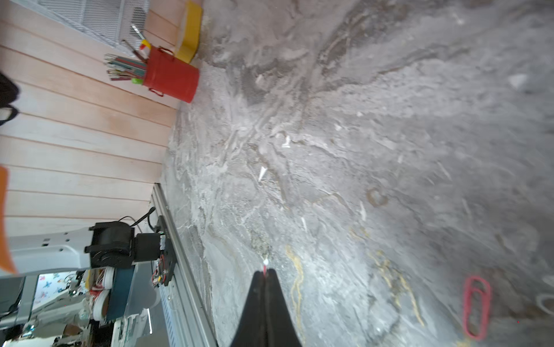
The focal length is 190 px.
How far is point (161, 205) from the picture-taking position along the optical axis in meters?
0.613

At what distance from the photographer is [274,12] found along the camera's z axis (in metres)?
0.279

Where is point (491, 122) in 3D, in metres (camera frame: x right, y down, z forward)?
(0.118, -0.024, 0.101)

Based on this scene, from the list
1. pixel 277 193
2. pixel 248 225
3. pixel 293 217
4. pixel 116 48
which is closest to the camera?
pixel 293 217

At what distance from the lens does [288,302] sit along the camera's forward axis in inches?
7.27

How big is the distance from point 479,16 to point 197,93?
0.511 meters

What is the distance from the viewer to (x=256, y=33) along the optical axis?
312 mm

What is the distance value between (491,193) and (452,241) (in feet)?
0.094

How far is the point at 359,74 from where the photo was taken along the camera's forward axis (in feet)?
0.535

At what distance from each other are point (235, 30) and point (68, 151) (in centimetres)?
62.5

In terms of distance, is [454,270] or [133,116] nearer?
[454,270]

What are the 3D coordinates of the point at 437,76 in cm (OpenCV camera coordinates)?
(10.8, -5.5, 12.1)

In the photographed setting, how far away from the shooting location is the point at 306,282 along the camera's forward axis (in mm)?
172

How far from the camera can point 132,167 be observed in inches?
27.59

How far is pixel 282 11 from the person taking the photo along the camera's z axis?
266mm

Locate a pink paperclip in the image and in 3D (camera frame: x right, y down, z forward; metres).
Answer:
(467, 308), at (0.102, 0.064, 0.098)

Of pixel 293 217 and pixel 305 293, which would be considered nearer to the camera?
pixel 305 293

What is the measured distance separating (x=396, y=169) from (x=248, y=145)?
0.631ft
